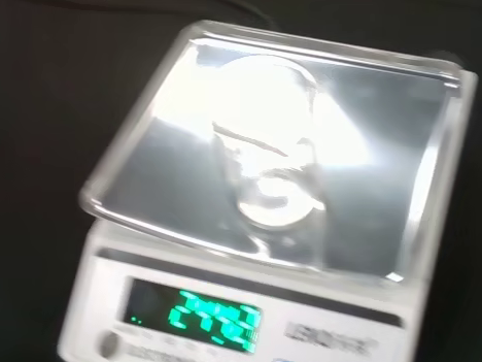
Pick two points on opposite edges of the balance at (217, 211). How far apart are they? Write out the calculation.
Real size ~ 19.3 cm
Edges: (86, 182), (434, 261)
Size in pixels = sqrt((434 - 86)**2 + (261 - 182)**2) = 357 px
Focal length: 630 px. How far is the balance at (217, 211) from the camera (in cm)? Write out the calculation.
Depth = focal length * real size / size in pixels = 630 * 19.3 / 357 = 34.1 cm
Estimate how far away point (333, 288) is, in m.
0.331
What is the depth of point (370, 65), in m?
0.393
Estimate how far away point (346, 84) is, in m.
0.388
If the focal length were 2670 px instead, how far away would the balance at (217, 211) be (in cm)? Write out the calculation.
Depth = focal length * real size / size in pixels = 2670 * 19.3 / 357 = 144.3 cm
